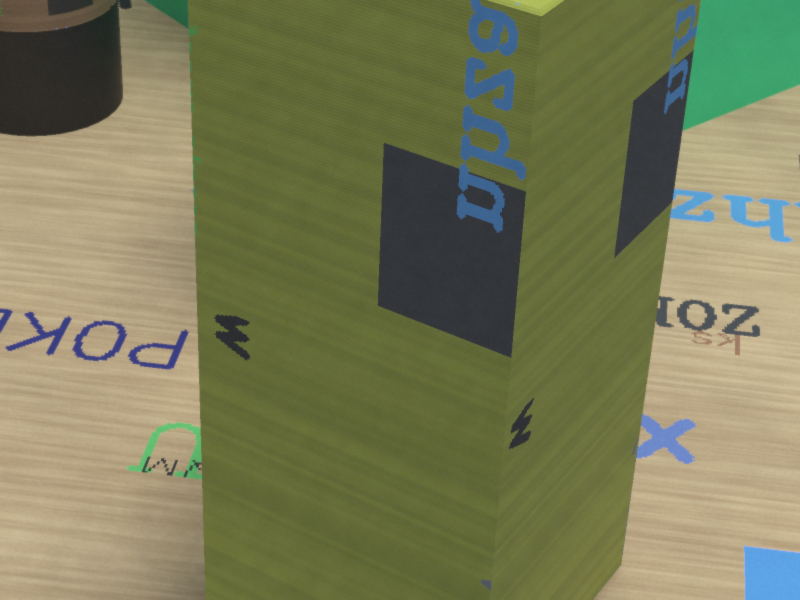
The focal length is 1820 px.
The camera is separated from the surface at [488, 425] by 36.3 cm.
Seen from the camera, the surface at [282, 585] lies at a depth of 42.4 cm.
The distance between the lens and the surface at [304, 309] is 37.7 cm.
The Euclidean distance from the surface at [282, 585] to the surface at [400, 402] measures 7.3 cm.
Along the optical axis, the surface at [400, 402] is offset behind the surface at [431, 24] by 4.9 cm.
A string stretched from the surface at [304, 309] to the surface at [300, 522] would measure 5.8 cm.
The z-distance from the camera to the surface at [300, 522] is 40.9 cm.
